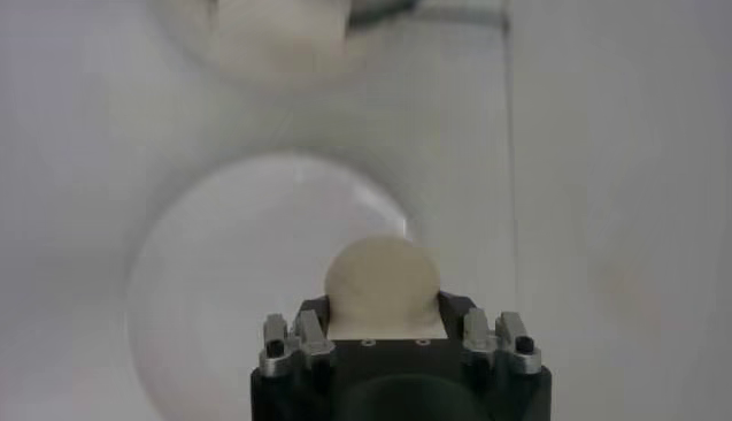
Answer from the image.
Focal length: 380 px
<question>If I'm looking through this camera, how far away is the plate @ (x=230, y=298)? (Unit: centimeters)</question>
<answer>~39 cm</answer>
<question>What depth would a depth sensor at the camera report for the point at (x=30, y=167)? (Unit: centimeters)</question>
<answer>~34 cm</answer>
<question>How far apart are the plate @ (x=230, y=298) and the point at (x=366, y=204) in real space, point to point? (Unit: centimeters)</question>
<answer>~18 cm</answer>
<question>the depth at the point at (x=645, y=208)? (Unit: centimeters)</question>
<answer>~37 cm</answer>
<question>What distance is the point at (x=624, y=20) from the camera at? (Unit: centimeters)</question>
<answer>~40 cm</answer>
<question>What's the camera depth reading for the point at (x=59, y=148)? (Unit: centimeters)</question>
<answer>~35 cm</answer>
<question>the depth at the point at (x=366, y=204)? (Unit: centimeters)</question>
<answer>~43 cm</answer>
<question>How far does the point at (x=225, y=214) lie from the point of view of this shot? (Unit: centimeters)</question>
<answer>~39 cm</answer>
